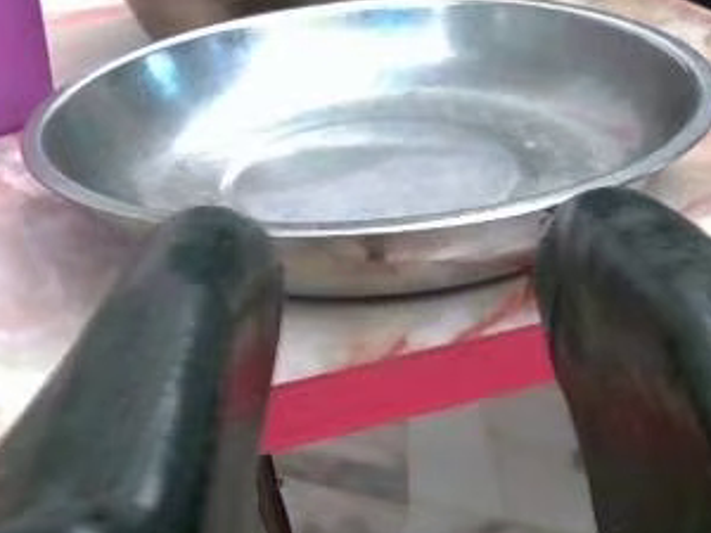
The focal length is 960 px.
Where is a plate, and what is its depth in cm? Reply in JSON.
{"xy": [378, 126], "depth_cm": 30.8}
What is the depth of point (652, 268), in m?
0.08
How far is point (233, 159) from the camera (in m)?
0.29
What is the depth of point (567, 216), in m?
0.10
